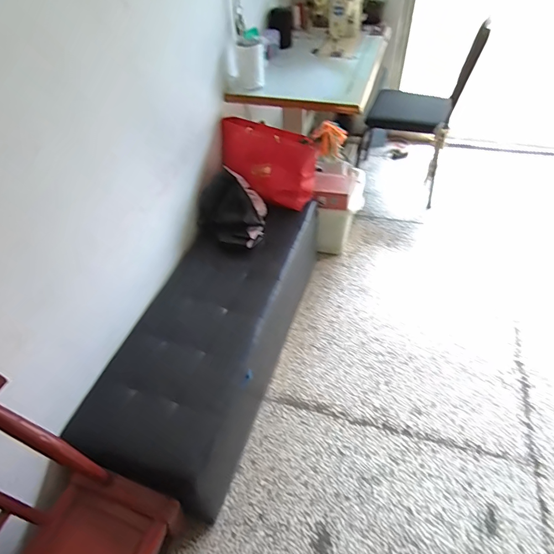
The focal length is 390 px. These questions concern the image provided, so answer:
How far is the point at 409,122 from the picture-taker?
216.3 centimetres

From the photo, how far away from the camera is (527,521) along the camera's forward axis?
45.43 inches

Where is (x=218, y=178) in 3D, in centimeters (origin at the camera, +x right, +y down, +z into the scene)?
(-23.1, -38.8, 152.7)

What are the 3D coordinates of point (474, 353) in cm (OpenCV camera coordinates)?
(80.0, 30.8, 157.7)

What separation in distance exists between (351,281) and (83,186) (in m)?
1.249

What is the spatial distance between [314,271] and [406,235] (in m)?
0.612

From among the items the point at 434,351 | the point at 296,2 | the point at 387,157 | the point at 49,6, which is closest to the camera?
the point at 49,6

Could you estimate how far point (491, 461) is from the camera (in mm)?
1275

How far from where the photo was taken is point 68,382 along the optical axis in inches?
40.21

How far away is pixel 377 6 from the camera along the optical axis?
7.619 ft

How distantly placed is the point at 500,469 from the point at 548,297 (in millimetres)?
1024

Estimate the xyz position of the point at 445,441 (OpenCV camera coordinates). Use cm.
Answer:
(57.5, 56.0, 132.4)

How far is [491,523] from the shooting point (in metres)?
1.152

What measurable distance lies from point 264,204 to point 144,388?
0.827 metres

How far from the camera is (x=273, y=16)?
188.6 centimetres

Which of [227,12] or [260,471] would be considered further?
[227,12]

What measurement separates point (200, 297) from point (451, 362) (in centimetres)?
102.0

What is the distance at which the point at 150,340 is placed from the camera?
3.983ft

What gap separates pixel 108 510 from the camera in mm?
934

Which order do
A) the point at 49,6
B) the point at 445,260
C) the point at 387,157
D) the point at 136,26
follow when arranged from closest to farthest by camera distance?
the point at 49,6, the point at 136,26, the point at 445,260, the point at 387,157

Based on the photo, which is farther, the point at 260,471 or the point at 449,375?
the point at 449,375

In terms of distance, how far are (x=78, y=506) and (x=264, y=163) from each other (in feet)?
4.119

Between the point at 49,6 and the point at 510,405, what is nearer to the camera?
the point at 49,6
